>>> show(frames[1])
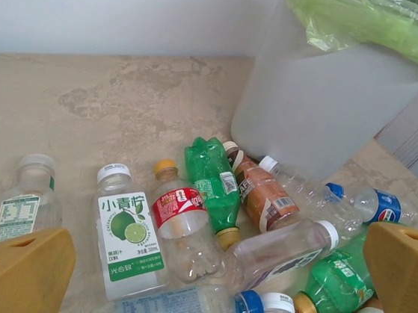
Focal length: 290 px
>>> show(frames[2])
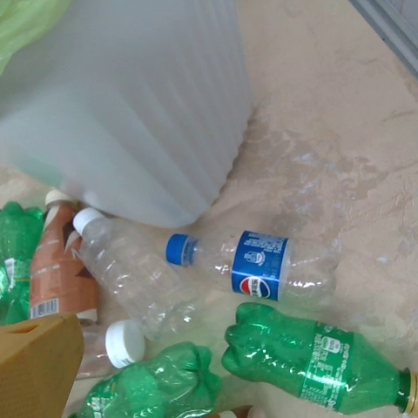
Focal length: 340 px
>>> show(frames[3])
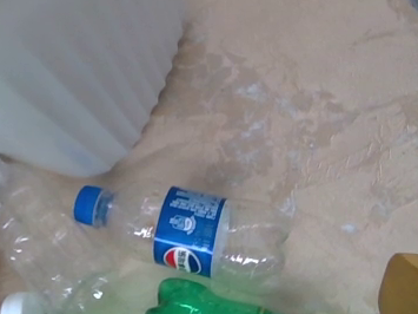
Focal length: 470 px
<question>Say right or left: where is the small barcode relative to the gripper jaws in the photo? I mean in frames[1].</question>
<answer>Right</answer>
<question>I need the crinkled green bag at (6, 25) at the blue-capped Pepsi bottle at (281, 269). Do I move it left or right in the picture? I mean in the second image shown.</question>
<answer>Right</answer>
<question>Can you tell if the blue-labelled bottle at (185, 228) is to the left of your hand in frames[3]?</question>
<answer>No</answer>
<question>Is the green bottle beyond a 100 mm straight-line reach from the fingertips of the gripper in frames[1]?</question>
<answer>Yes</answer>
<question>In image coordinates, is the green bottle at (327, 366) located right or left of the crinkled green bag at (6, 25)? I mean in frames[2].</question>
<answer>Right</answer>
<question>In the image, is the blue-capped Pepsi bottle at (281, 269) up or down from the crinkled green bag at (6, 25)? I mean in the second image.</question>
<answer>Down</answer>
